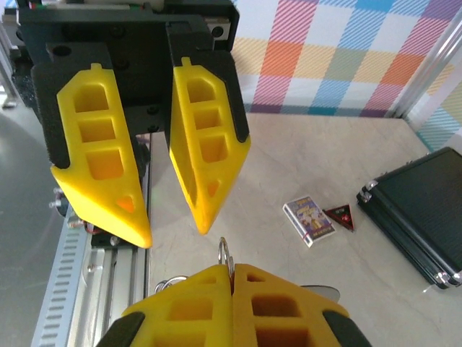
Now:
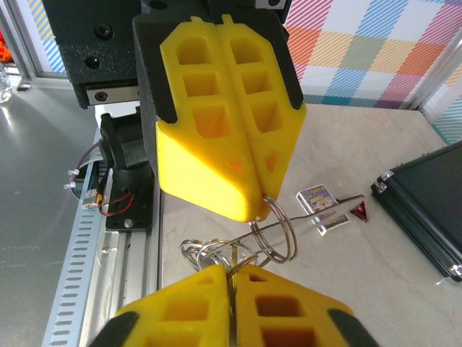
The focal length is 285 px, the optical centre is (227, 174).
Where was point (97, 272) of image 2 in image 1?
[82, 292]
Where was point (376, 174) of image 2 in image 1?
[361, 183]
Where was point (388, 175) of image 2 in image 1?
[372, 184]
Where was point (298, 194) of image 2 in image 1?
[285, 205]
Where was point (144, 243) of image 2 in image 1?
[130, 260]
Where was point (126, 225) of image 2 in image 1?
[112, 243]
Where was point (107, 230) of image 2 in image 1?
[92, 249]
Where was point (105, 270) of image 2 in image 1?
[91, 290]
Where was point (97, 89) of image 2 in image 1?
moved
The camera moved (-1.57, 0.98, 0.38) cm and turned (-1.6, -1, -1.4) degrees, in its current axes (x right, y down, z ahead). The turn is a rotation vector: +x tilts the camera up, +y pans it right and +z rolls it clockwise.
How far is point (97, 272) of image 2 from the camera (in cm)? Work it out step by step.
In image 1: (82, 292)
Lens distortion: small
Without the rotation = (82, 292) rotated by (1.6, 1, 1.4) degrees = (87, 278)
Parallax in x = 87 − 97 = -10 px
Pixels from centre = 87 − 227 = -140 px
Depth = (focal length × move right − pixels from centre × move ahead) ÷ parallax = (285 × (-1.57) − (-140) × 0.38) ÷ (-10) = (-447.45 − (-53.2)) ÷ (-10) = -394.25 ÷ (-10) = 39.4 cm
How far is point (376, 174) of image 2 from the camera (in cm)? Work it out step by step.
In image 1: (361, 183)
Lens distortion: small
Without the rotation = (361, 183) rotated by (1.6, 1, 1.4) degrees = (367, 178)
Parallax in x = 367 − 376 = -9 px, too small to triangulate
Depth ≈ 60.8 cm
